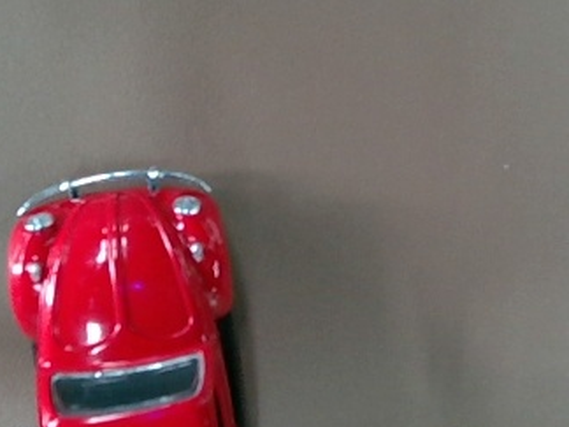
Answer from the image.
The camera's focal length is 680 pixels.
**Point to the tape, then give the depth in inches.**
I can't tell, because I don't see any tape.

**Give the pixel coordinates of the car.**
column 141, row 398

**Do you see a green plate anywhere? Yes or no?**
No

